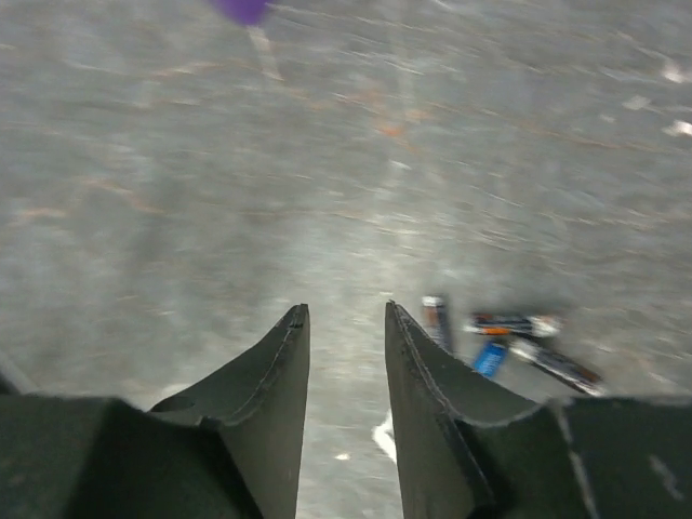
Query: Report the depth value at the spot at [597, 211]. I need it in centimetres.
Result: 21.2 cm
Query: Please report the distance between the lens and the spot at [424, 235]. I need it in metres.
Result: 0.244 m
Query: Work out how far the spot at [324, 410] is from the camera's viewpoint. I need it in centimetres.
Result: 26.8 cm
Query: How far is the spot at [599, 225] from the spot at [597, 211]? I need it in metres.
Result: 0.007 m
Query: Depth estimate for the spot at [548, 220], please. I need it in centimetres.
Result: 22.0 cm
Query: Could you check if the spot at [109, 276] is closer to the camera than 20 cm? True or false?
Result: false
